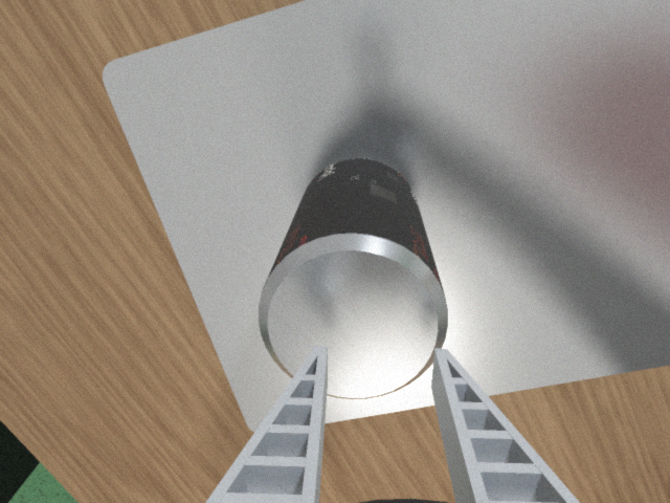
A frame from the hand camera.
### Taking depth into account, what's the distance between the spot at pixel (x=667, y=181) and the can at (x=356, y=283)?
20.3 cm.

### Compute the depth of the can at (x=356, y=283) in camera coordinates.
16.3 cm.

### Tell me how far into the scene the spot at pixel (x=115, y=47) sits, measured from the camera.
25.6 cm.

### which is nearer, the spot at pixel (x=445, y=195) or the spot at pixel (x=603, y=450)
The spot at pixel (x=445, y=195).

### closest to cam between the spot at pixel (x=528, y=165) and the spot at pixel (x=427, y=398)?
The spot at pixel (x=528, y=165).

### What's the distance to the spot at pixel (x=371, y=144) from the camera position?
26.6 cm.

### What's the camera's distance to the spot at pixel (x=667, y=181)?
26.4 cm.

